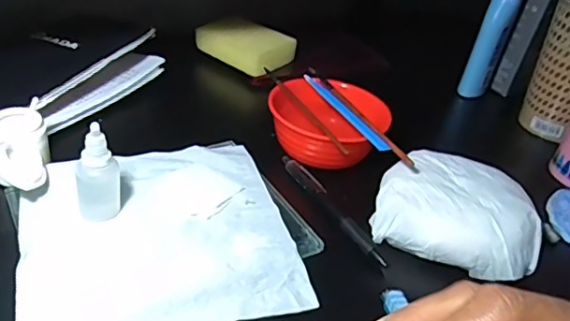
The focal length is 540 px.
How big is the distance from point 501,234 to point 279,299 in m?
0.17

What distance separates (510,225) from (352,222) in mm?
114

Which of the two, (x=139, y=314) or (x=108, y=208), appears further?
(x=108, y=208)

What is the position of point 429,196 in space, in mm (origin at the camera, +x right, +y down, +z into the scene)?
(110, 27, 422)

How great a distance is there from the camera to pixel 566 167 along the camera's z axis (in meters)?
0.54

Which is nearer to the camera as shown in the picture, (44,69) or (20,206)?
(20,206)

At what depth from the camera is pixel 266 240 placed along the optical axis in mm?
395

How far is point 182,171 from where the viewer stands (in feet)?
1.47

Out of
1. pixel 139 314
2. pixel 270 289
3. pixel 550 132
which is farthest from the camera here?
pixel 550 132

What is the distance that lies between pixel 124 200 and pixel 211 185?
0.07 metres

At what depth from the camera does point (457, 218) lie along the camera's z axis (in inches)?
16.03

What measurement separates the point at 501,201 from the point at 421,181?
0.195 ft

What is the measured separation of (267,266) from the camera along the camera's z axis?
379 mm

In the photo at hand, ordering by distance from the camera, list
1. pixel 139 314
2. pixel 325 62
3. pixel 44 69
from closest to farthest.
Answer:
pixel 139 314 → pixel 44 69 → pixel 325 62

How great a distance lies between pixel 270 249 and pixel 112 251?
0.11 meters

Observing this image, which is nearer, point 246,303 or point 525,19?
point 246,303

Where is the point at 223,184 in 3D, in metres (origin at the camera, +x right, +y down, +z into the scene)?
(-0.051, 0.020, 0.440)

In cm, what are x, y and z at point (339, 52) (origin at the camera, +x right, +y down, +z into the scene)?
(7.2, -14.5, 72.9)

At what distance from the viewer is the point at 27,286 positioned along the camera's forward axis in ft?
1.07

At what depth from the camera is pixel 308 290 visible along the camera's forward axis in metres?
0.37

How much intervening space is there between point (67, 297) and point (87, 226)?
0.06 m

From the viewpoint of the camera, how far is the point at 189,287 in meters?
0.35

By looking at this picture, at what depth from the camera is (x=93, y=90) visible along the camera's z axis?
1.730 ft
